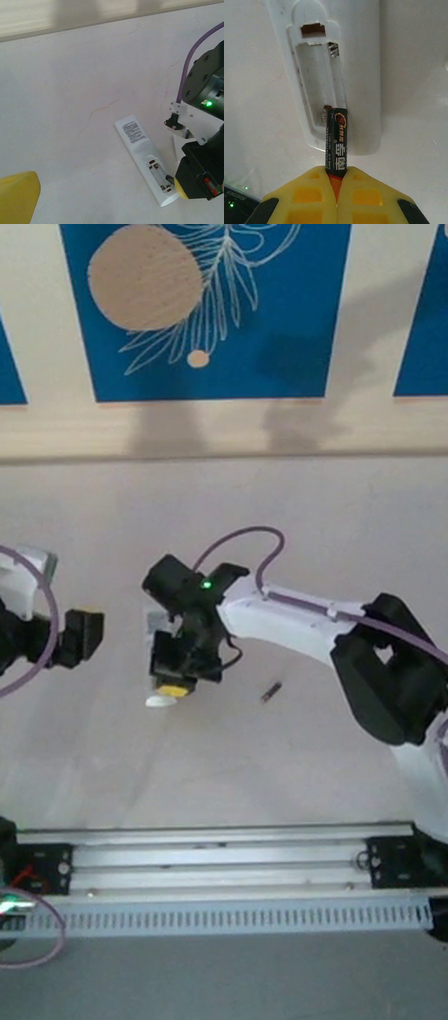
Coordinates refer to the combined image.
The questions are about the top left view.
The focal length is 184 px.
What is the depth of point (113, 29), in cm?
55.6
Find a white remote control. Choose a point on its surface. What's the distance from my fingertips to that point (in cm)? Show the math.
Where the fingertips would meet: at (131, 180), depth ≈ 9.4 cm
White remote control: at (139, 147), depth ≈ 35.9 cm
Ahead = object depth - fingertip depth = 35.9 - 9.4 = 26.5 cm
Right of the fingertips ≈ 2.1 cm
Down from the fingertips ≈ 3.4 cm
Straight-line distance = sqrt(ahead^2 + right^2 + down^2) = sqrt(26.5^2 + 2.1^2 + 3.4^2) = 26.8 cm
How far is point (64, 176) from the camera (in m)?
0.331
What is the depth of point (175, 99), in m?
0.446
